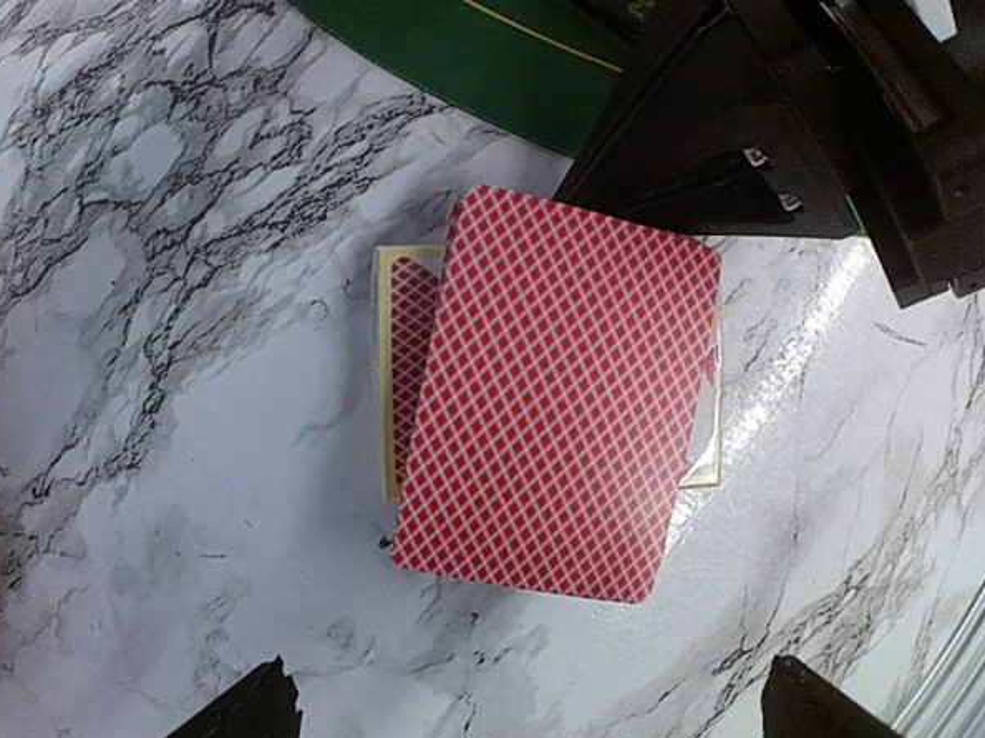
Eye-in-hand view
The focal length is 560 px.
- Distance the end effector must still advance to draw level with the red-checked card at (x=572, y=339) in mm? Answer in JSON.
- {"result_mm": 56}
- Which way in the onboard image, up or down, gets the tool pointing at the red-checked card at (x=572, y=339)? Answer in JSON.
- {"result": "up"}
- what's the side-to-side gap from the fingers to the red-checked card at (x=572, y=339)
(in mm) Answer in JSON. Count right as positive.
- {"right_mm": 10}
